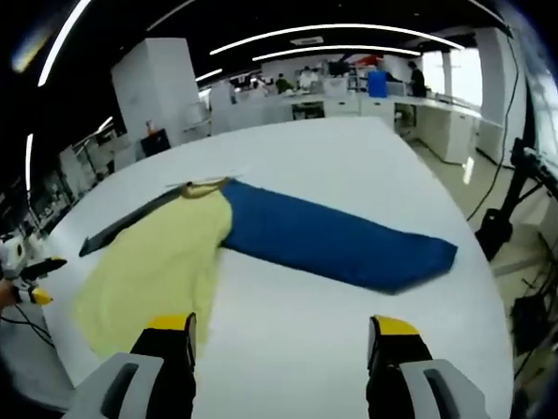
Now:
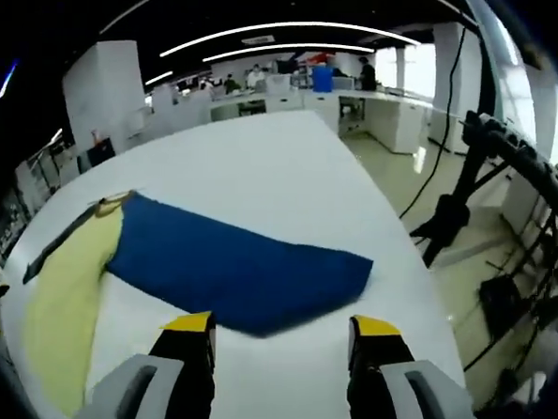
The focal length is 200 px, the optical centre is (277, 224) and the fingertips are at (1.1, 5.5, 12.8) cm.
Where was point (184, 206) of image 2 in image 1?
[288, 192]
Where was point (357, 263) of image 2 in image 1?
[445, 249]
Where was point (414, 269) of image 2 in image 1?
[480, 260]
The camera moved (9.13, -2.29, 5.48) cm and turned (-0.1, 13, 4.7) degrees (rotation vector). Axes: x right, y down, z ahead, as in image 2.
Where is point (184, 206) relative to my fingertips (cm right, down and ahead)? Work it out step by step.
Match in image 1: (288, 192)
Lens distortion: too large to triangulate
Depth by eye ≈ 29.5 cm
Right of the camera ≈ -15.0 cm
Down from the camera ≈ -3.0 cm
Offset = (right, down, depth) − fingertips = (-15.0, -3.0, 29.5) − (1.1, 5.5, 12.8) = (-16.1, -8.5, 16.7) cm
Is that point where the fingertips would close? no
